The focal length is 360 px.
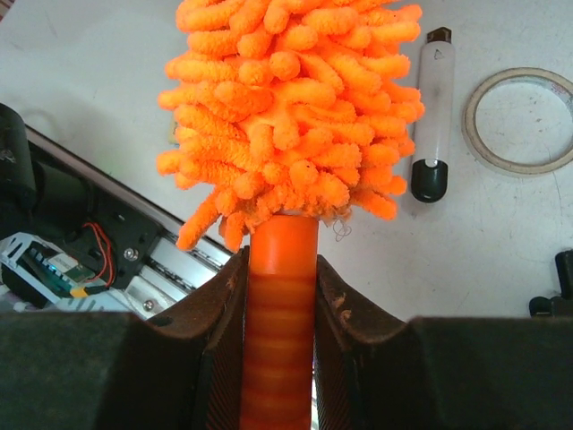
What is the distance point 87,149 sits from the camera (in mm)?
373

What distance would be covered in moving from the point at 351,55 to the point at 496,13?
292 millimetres

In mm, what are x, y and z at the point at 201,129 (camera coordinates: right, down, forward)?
(-26, -28, 111)

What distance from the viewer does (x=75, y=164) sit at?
37.0 centimetres

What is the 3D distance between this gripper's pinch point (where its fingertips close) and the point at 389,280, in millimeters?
163

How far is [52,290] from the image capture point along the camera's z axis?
0.337 meters

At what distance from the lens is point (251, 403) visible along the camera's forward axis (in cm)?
11.3

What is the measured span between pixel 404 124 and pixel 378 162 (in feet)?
0.055

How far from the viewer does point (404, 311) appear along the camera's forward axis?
0.278 m

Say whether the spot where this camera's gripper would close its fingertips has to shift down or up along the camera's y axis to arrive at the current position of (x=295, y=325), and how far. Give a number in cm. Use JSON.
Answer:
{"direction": "down", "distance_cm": 1.7}

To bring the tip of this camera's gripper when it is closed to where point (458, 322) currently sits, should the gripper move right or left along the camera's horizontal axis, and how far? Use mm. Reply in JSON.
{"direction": "right", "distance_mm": 19}

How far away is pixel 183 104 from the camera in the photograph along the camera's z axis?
4.59 inches

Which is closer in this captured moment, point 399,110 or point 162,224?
point 399,110

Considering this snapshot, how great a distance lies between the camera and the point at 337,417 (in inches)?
2.85

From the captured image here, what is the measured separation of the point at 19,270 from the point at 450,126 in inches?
16.92

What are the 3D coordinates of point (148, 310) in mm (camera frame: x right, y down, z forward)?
(-122, 81, 313)

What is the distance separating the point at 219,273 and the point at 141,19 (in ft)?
1.302

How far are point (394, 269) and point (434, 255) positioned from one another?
0.033 metres

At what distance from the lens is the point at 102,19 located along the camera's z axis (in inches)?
16.10

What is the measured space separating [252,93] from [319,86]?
20mm

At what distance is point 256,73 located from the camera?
0.105 metres

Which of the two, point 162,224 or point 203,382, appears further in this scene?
point 162,224

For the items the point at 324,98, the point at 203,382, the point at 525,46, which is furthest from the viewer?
the point at 525,46

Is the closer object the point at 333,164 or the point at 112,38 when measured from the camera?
the point at 333,164

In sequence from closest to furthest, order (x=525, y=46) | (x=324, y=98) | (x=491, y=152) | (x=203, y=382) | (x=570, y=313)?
(x=203, y=382), (x=324, y=98), (x=570, y=313), (x=491, y=152), (x=525, y=46)

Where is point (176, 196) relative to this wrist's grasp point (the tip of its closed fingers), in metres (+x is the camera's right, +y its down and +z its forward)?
(-0.103, -0.039, 0.190)

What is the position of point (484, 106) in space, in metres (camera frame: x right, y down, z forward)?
(0.170, -0.096, 0.301)
